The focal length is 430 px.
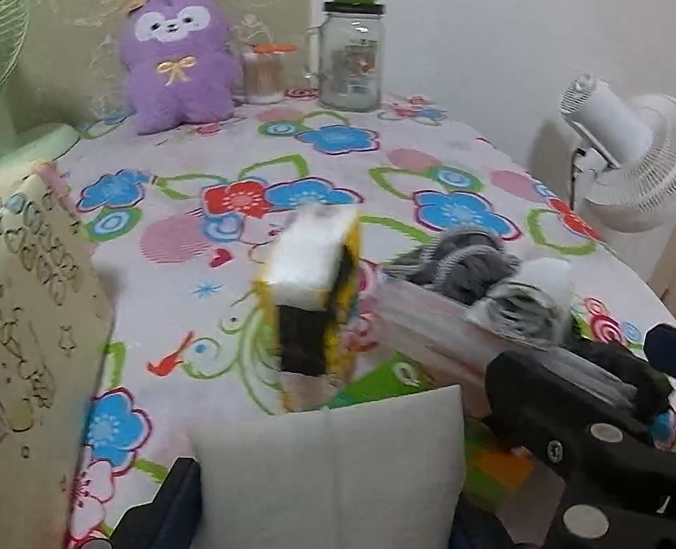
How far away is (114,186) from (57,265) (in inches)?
8.91

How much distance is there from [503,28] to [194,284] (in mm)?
687

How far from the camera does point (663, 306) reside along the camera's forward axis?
0.25m

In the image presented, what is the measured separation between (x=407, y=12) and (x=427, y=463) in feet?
2.20

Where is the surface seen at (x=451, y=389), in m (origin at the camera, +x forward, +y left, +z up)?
(0.099, -0.028, -0.027)

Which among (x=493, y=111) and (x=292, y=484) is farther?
(x=493, y=111)

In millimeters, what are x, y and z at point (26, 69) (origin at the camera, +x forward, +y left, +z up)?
(454, 434, 329)

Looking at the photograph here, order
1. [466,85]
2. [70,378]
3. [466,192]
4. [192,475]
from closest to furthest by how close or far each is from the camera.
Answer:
[192,475] → [70,378] → [466,192] → [466,85]

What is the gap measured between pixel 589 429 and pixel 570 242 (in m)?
0.27

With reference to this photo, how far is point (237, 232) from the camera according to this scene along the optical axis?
27.5 centimetres

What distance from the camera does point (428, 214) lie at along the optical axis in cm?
30.6

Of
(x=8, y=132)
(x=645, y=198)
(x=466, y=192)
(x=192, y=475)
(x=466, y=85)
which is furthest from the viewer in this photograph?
(x=466, y=85)

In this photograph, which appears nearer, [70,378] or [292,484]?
[292,484]

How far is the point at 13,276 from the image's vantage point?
0.11 metres

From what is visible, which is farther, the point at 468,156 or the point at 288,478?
the point at 468,156

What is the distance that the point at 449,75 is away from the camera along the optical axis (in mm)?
653

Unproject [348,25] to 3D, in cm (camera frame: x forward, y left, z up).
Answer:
(44.6, -1.7, 29.6)

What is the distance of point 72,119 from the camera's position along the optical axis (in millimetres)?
528

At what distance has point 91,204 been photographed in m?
0.32

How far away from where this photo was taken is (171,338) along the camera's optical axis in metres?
0.20

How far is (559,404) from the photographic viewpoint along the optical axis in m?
0.09

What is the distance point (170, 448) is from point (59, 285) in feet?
0.27

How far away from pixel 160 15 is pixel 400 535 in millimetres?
568
